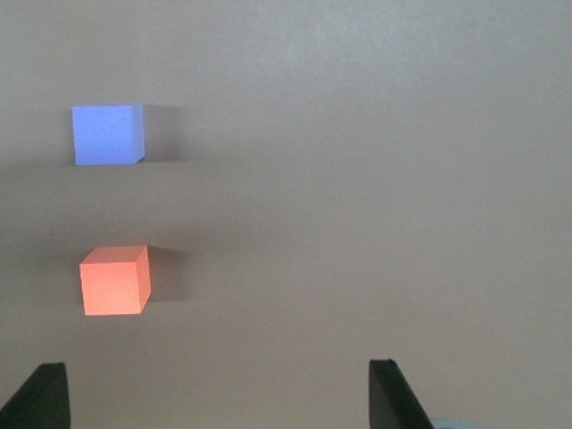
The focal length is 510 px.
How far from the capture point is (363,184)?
23.27 inches

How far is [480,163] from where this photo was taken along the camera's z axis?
592mm

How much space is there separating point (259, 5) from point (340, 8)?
86 millimetres

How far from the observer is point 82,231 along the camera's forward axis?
1.930ft

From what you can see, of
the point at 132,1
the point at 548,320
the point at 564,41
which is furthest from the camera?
the point at 548,320

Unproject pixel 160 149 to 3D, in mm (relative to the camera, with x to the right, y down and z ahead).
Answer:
(-142, -73, 568)

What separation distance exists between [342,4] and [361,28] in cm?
3.2

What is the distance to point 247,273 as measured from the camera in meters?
0.613

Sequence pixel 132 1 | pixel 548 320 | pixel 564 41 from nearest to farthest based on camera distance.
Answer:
pixel 132 1
pixel 564 41
pixel 548 320

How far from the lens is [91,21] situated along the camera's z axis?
52.7cm

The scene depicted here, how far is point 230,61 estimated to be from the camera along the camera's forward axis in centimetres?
54.7

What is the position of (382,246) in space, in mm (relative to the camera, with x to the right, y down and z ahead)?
(112, 37, 612)

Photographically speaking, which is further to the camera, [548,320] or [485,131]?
[548,320]

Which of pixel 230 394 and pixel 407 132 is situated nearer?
pixel 407 132

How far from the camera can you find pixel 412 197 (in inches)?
23.56

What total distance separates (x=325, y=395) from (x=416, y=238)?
9.07 inches

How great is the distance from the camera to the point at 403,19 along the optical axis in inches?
21.46

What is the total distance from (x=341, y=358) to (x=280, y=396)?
92mm

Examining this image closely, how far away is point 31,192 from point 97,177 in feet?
0.264

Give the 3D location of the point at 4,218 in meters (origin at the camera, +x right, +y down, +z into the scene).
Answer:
(-0.330, 0.005, 0.579)

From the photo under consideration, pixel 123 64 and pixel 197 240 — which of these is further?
pixel 197 240

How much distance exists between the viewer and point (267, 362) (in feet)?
2.116

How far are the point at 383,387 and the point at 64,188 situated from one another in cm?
52.4
